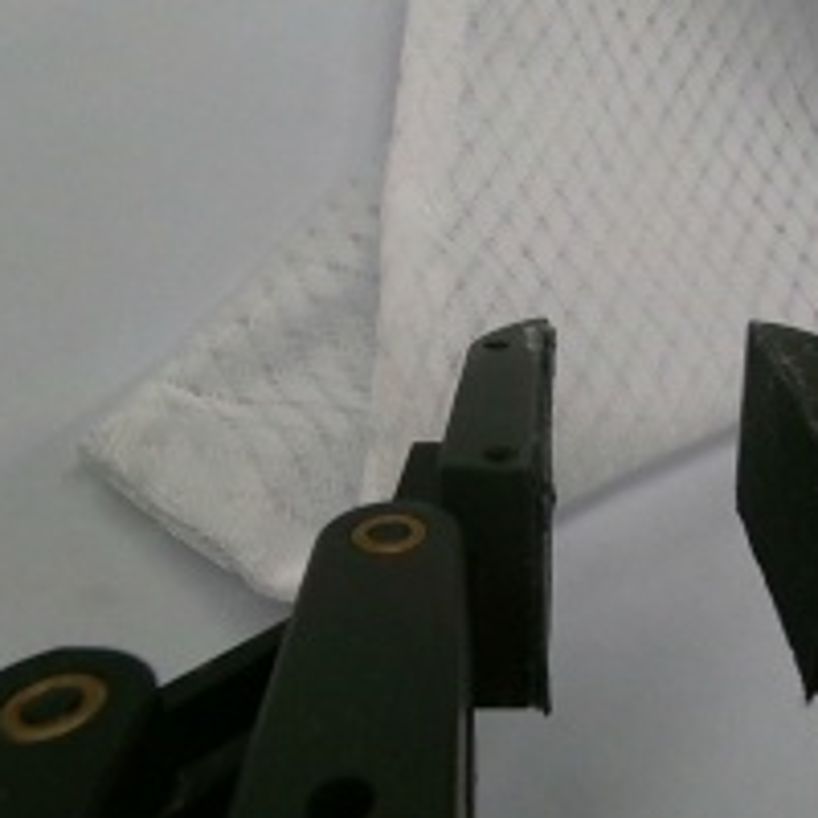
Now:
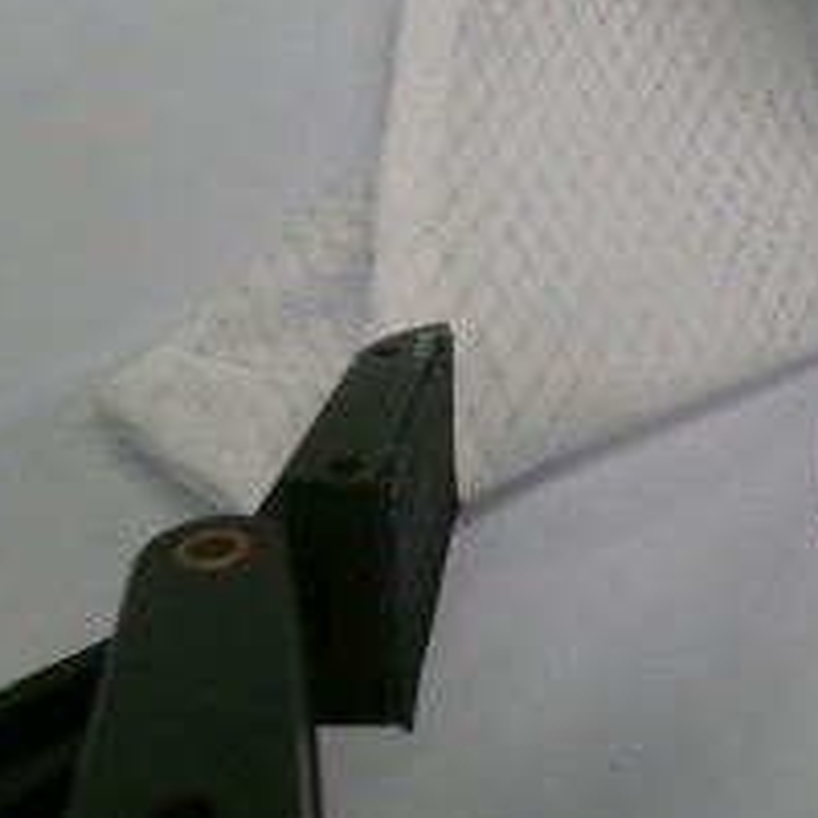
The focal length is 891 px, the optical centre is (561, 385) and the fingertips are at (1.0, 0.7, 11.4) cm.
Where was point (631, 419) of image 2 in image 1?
[658, 452]
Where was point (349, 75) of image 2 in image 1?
[350, 78]
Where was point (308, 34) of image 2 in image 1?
[306, 34]
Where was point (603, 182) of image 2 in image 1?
[624, 191]
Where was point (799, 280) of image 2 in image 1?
out of view
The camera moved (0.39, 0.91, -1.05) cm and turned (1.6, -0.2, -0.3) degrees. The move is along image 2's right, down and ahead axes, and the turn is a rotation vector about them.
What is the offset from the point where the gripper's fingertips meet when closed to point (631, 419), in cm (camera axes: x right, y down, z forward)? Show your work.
Match in image 1: (658, 452)
Lens distortion: small
Without the rotation = (658, 452) rotated by (-1.6, 0.2, 0.3) degrees = (661, 478)
Shift in y = 478 - 419 = 59 px
Pixels from centre = 478 - 385 = 93 px
Depth = (focal length * move down - pixels from centre * move ahead) / shift = (891 * 0.91 - 93 * (-1.05)) / 59 = (810.81 - (-97.65)) / 59 = 908.46 / 59 = 15.4 cm
Right of the camera = (x - centre x) * depth / focal length = (631 - 561) * 15.4 / 891 = 1.2 cm
Down from the camera = (y - centre y) * depth / focal length = (419 - 385) * 15.4 / 891 = 0.6 cm
From the fingertips = (right, down, depth) - fingertips = (1.2, 0.6, 15.4) - (1.0, 0.7, 11.4) = (0.2, -0.1, 4.0) cm
If I closed now, would that point be between the fingertips? no
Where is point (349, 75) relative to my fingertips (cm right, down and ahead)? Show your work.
Match in image 1: (350, 78)
Lens distortion: small
Without the rotation = (350, 78) rotated by (-1.6, 0.2, 0.3) degrees = (357, 105)
Shift in y = 105 - 75 = 30 px
Pixels from centre = 105 - 385 = -280 px
Depth = (focal length * move down - pixels from centre * move ahead) / shift = (891 * 0.91 - (-280) * (-1.05)) / 30 = (810.81 - 294) / 30 = 516.81 / 30 = 17.2 cm
Right of the camera = (x - centre x) * depth / focal length = (349 - 561) * 17.2 / 891 = -4.1 cm
Down from the camera = (y - centre y) * depth / focal length = (75 - 385) * 17.2 / 891 = -6.0 cm
From the fingertips = (right, down, depth) - fingertips = (-4.1, -6.0, 17.2) - (1.0, 0.7, 11.4) = (-5.1, -6.7, 5.8) cm
If I closed now, would that point be between the fingertips? no
